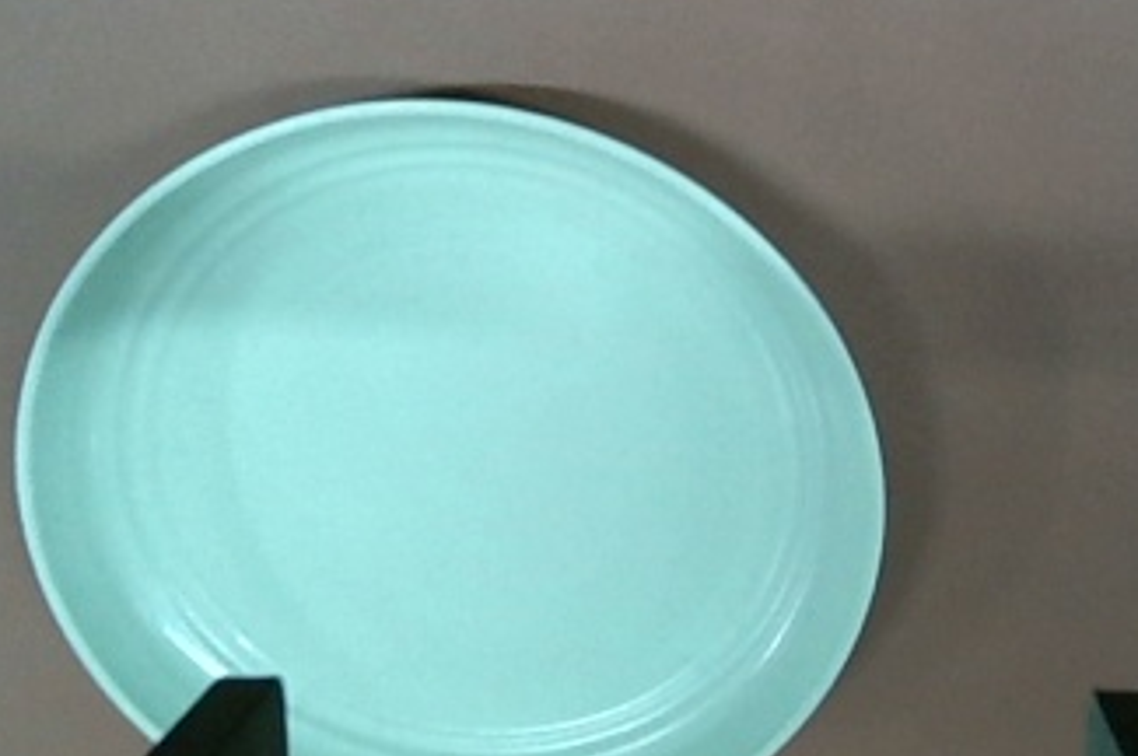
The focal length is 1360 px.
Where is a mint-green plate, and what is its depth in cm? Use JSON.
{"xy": [432, 418], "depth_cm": 33.2}
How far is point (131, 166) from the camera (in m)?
0.31
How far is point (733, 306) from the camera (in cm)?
32.0
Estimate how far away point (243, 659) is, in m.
0.35
